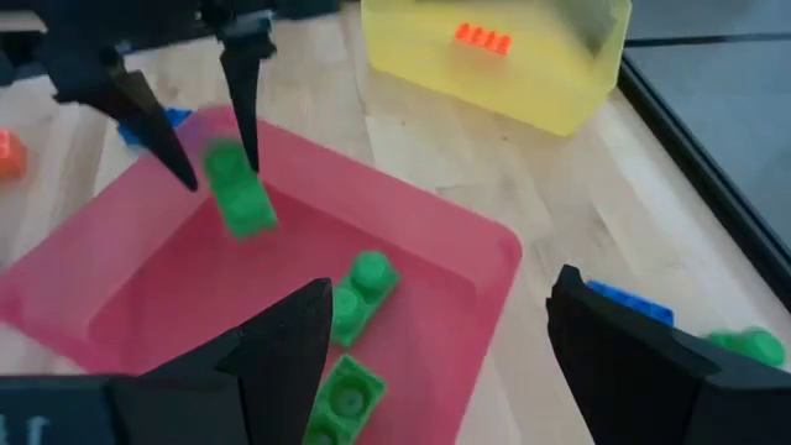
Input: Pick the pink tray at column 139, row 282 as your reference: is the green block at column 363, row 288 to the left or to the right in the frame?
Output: Right.
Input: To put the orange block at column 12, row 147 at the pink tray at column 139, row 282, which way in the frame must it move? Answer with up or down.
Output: Down.
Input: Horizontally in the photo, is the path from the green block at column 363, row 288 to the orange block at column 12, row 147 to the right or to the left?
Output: Left.
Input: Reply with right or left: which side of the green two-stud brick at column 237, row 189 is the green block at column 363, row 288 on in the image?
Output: Right.
